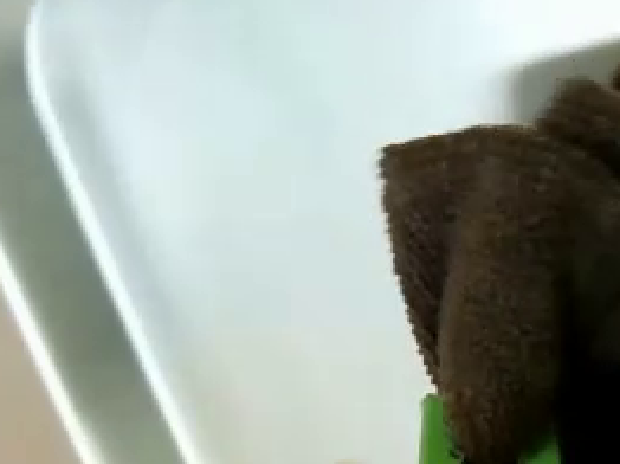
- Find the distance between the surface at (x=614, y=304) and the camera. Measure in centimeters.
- 12.3 centimeters.
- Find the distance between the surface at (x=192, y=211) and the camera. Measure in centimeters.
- 21.9 centimeters.
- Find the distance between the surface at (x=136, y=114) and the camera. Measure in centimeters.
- 21.8 centimeters.
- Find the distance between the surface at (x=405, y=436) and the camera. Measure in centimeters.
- 20.6 centimeters.
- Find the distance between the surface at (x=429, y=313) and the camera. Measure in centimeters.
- 13.2 centimeters.
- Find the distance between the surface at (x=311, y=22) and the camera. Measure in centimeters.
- 17.6 centimeters.
